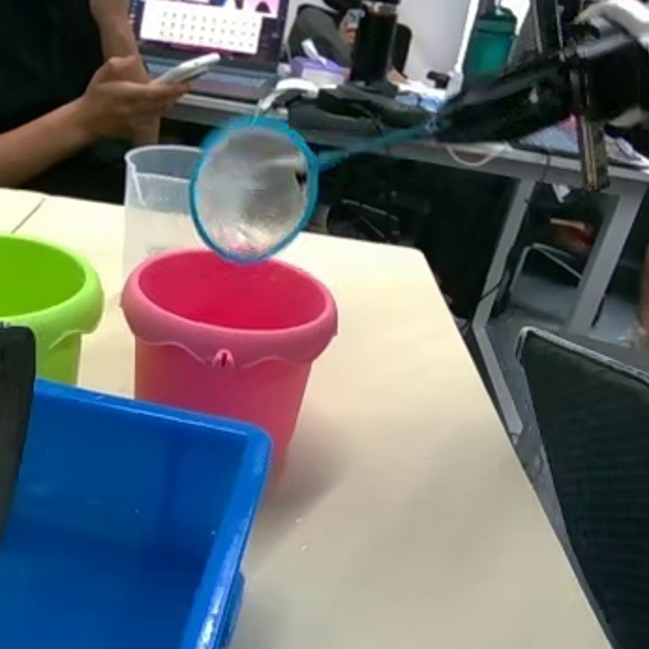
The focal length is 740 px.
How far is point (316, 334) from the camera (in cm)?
36.2
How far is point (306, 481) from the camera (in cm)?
40.9
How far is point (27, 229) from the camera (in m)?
0.71
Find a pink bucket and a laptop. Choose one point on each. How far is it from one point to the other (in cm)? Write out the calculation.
Pink bucket: pixel (231, 336), depth ≈ 34.4 cm
Laptop: pixel (197, 8), depth ≈ 150.8 cm
Difference across the image ≈ 64.6 cm
Depth difference = 150.8 - 34.4 = 116.4 cm
Straight-line distance = √(difference across the image² + depth difference²) = √(64.6² + 116.4²) = 133.1 cm
